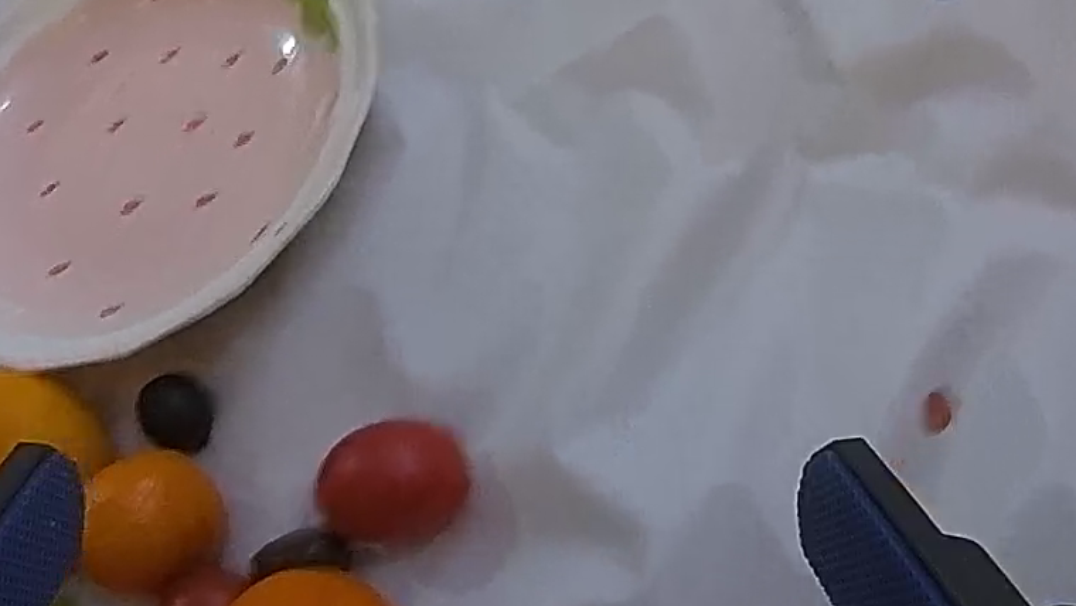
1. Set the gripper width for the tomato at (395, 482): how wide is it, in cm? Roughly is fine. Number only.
4
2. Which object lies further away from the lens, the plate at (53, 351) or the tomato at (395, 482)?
plate
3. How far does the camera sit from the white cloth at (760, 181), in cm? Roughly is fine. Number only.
23
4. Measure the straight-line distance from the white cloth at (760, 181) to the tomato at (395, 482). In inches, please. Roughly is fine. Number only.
5
